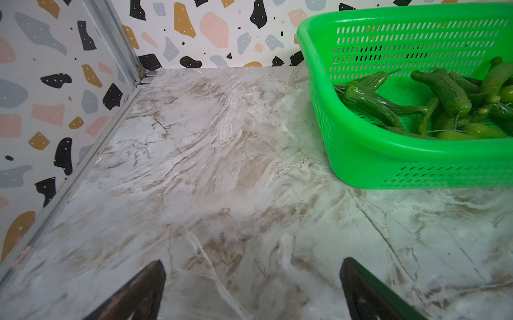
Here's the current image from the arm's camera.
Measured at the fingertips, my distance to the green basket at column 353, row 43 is 321 mm.
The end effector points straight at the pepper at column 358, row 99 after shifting 144 mm right and 53 mm up.
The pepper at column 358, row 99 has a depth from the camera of 246 mm.
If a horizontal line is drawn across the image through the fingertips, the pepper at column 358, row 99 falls above it.
